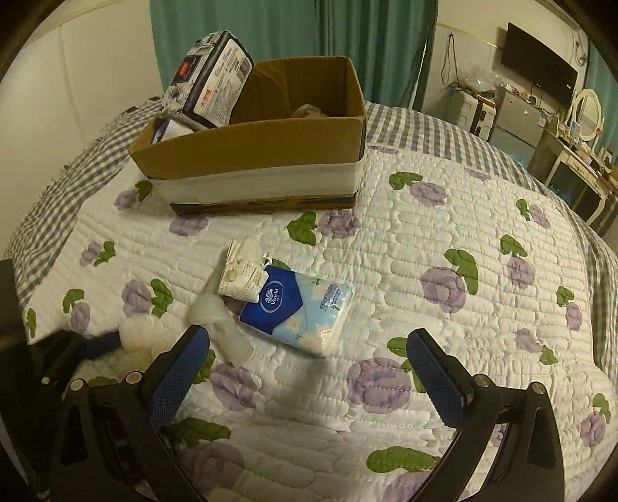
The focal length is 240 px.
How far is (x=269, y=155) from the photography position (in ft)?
0.583

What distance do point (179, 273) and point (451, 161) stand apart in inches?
14.62

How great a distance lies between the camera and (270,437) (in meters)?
0.133

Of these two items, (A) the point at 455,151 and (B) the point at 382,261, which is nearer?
(B) the point at 382,261

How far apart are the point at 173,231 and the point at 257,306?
149 mm

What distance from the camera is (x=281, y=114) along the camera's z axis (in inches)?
12.39

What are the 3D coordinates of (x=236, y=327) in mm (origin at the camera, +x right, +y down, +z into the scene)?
(-53, 51, 166)

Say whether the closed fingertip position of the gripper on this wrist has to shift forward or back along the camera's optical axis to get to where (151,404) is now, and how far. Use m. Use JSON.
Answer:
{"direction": "back", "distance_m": 0.076}

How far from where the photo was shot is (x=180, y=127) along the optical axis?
0.184m

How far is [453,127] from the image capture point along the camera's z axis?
0.338 metres

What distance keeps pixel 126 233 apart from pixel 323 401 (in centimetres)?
29.3

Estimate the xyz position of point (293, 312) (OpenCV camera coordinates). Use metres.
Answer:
(-0.010, 0.037, 0.162)

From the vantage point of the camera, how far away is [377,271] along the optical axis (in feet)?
0.662

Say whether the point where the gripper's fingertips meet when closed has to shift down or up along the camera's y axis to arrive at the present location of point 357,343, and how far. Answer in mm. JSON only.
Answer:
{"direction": "down", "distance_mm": 25}

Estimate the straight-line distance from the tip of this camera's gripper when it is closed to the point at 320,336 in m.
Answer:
0.026

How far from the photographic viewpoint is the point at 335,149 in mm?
172

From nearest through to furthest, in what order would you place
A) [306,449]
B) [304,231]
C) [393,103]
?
[306,449] < [304,231] < [393,103]

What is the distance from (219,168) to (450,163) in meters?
0.297

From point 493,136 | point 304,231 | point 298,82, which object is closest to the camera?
point 304,231

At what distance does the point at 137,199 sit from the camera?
26.7 cm

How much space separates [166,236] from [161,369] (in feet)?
0.685

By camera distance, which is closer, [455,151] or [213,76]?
[213,76]

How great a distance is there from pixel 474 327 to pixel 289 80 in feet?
1.213

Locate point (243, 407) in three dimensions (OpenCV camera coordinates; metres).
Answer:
(-0.048, 0.111, 0.147)

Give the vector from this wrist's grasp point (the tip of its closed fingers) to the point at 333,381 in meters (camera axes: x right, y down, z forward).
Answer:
(0.016, 0.048, 0.020)

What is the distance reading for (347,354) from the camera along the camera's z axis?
0.520 ft

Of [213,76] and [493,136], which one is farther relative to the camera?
[493,136]
